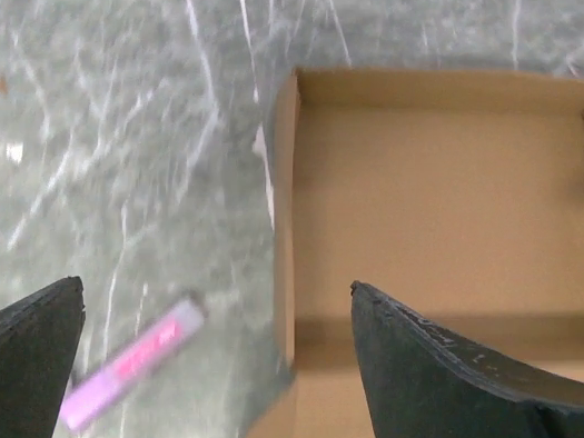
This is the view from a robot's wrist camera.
From where the picture was taken, the tray near (477, 209) is about thirty-nine centimetres away.
Of the surface at (59, 188) and the surface at (486, 311), the camera is closer to the surface at (59, 188).
Of the surface at (367, 376) and the surface at (304, 105), the more remote from the camera is the surface at (304, 105).
As the crow flies, the surface at (59, 188) to the tray near (477, 209) is thirty-two centimetres.
The estimated depth of the surface at (7, 167) from the camera is thirty-three centimetres.
